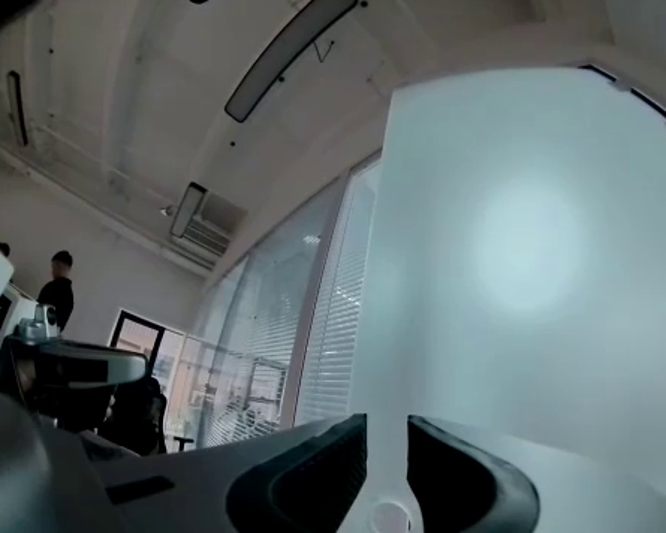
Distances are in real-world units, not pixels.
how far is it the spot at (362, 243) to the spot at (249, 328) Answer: 0.89 m
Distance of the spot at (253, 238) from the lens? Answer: 2.38 m
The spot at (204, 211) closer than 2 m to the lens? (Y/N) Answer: N
